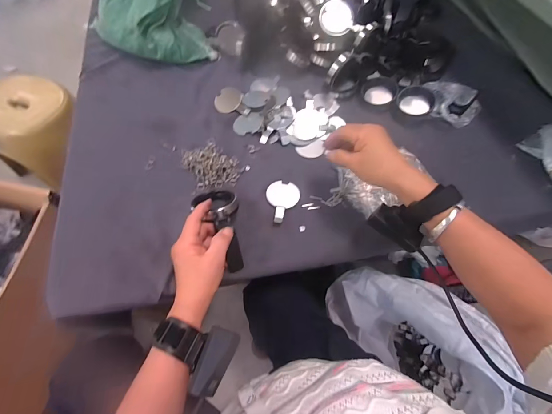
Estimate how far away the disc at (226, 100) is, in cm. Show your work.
Endpoints: (214, 100), (241, 100)
Physical size ≈ 5.6 cm
Size in the image = 241 - 214 = 27 px
Focal length ≈ 280 px
Distance from the camera = focal length * physical size / size in the image = 280 * 5.6 / 27 = 58.1 cm
